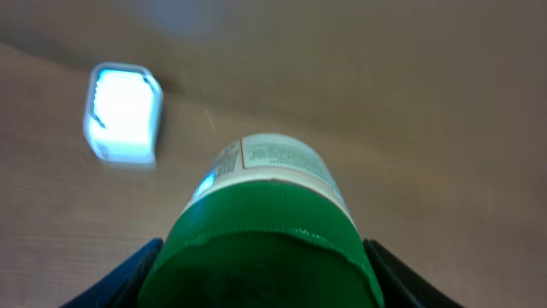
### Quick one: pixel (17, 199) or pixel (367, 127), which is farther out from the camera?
Pixel (367, 127)

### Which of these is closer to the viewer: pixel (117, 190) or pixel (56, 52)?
Pixel (117, 190)

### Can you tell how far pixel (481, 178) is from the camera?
Around 55.7 centimetres

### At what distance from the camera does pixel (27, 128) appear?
Around 45.2 centimetres

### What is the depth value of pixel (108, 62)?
Around 51.7 centimetres

